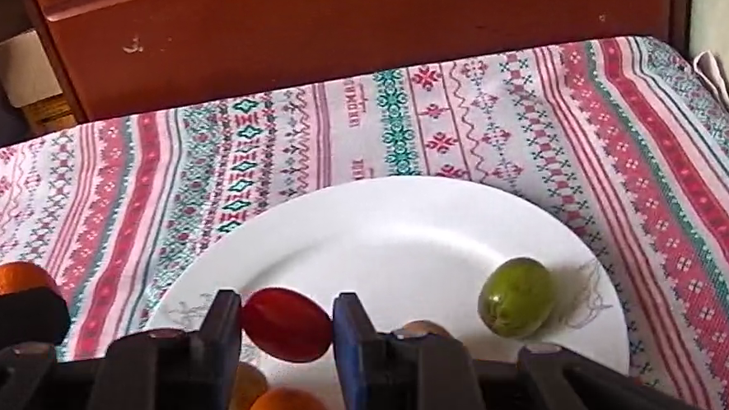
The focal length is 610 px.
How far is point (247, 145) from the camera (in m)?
0.391
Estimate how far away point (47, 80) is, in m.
0.572
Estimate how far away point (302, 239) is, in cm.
30.2
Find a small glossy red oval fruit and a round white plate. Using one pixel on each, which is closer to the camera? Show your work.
Small glossy red oval fruit: pixel (284, 325), depth ~ 13.5 cm
Round white plate: pixel (391, 218), depth ~ 29.8 cm
Comparison: 13.5 < 29.8
Answer: small glossy red oval fruit
